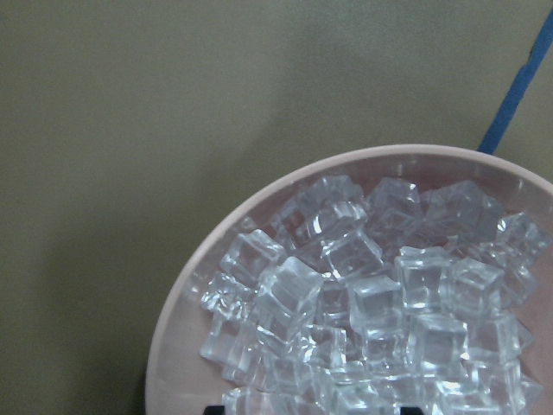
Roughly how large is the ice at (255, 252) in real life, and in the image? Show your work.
Actual size ≈ 2.5 cm
Opposite edges: (235, 278), (269, 237)
Size in the image = √((269 - 235)² + (278 - 237)²) = 53 px
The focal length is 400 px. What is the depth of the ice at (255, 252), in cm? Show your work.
Distance from the camera = focal length · actual size / size in the image = 400 · 2.5 / 53 = 18.9 cm
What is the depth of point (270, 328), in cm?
19.7
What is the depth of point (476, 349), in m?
0.19
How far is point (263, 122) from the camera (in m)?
0.24
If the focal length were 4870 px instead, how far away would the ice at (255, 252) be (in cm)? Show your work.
Distance from the camera = focal length · actual size / size in the image = 4870 · 2.5 / 53 = 229.7 cm
